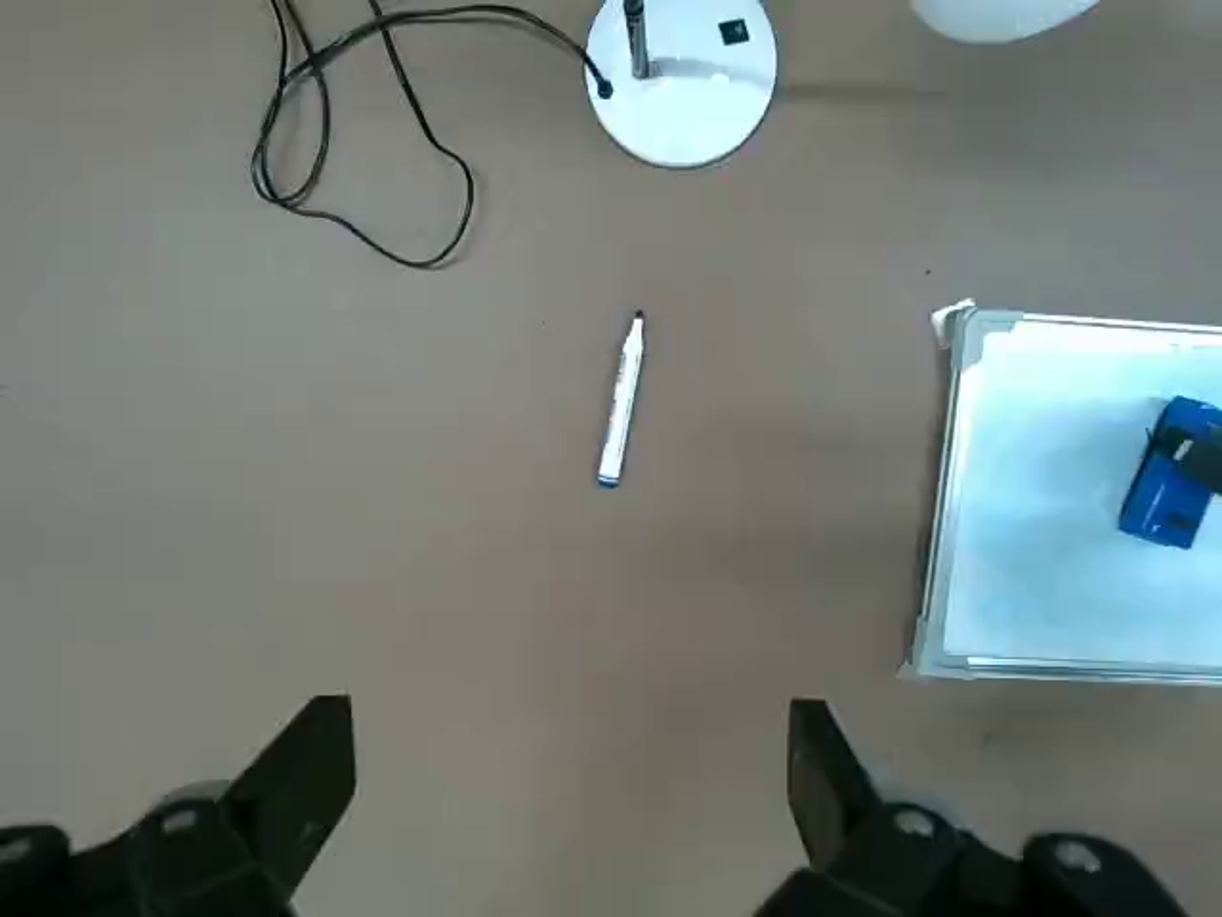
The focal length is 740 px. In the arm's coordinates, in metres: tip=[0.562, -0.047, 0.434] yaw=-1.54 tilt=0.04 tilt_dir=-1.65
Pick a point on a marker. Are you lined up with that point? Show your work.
Marker: at (634, 344)
Where the gripper would land: (593, 462)
Offset right in the picture ≈ 0.033 m
Offset up in the picture ≈ 0.090 m
Picture right, in the arm's axes = (cos(yaw), sin(yaw)) = (cos(-1.54), sin(-1.54)) = (0.031, -1.000)
Picture up, in the arm's axes = (-sin(yaw), cos(yaw)) = (1.000, 0.031)
Move = offset right · picture right + offset up · picture up = 0.033 · (0.031, -1.000) + 0.090 · (1.000, 0.031) = (0.091, -0.030) m
Goal = tip + move = (0.562, -0.047) + (0.091, -0.030) = (0.653, -0.077) m
Distance to move = √(0.091² + (-0.030)²) = 0.096 m
Lined up (within 0.02 m)? 0.096 ≥ 0.02, so no
